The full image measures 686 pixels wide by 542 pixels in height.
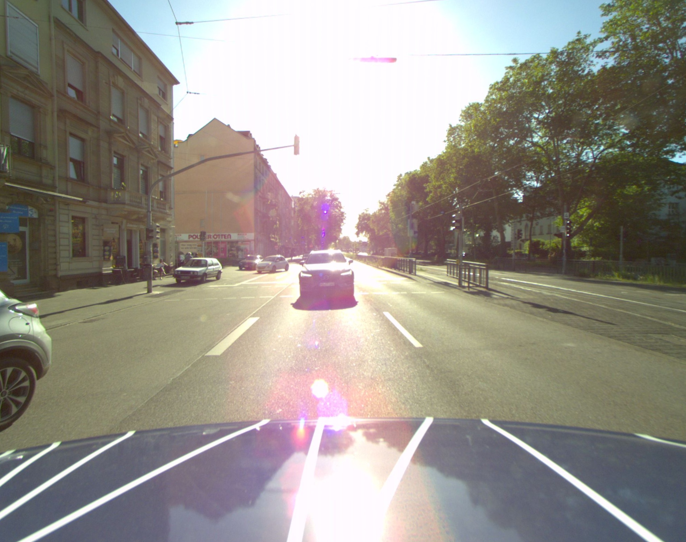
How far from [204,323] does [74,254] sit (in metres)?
11.8

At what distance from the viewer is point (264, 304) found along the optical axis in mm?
10527

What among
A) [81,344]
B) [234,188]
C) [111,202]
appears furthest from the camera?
[234,188]

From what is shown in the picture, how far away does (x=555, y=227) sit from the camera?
6113 cm

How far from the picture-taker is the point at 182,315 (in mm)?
9113

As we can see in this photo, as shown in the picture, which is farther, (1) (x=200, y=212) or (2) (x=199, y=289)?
(1) (x=200, y=212)

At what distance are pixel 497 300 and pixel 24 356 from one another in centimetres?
1105

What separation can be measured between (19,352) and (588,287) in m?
17.5

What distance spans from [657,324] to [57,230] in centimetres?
1926

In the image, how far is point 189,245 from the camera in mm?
48728

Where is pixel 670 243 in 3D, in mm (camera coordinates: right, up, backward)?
(42596, 3740, -44574)

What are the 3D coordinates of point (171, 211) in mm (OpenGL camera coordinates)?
(-12445, 4292, -21864)

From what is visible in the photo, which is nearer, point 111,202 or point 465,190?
point 111,202

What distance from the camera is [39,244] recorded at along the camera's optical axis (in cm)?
1168

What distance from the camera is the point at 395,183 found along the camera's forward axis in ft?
226

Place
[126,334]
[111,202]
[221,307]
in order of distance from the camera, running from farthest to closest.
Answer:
[111,202] > [221,307] > [126,334]

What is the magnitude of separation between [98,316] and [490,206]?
142 ft

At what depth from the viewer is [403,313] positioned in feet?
28.0

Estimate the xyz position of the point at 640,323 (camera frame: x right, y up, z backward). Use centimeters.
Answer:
(638, -111, -737)

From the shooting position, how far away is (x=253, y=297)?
1246 cm

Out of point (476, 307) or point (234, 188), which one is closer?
point (476, 307)

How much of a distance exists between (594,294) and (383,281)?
867cm

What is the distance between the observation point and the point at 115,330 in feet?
24.2
